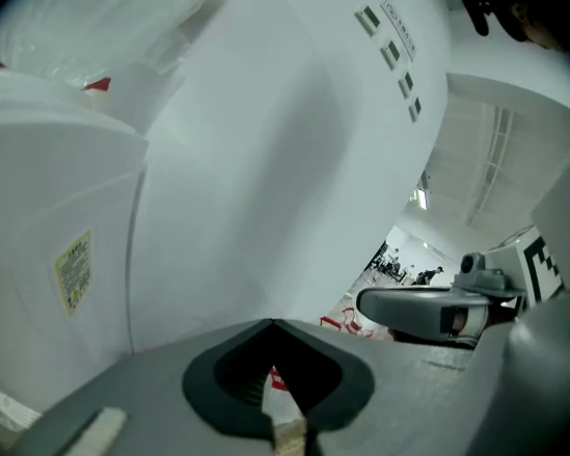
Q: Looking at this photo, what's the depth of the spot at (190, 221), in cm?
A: 27.5 cm
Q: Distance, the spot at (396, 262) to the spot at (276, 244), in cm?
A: 600.4 cm
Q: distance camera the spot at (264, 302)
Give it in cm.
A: 49.6 cm
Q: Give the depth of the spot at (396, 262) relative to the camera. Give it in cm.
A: 484.9 cm
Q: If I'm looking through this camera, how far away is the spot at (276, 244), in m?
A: 0.414 m
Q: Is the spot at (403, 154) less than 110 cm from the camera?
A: yes
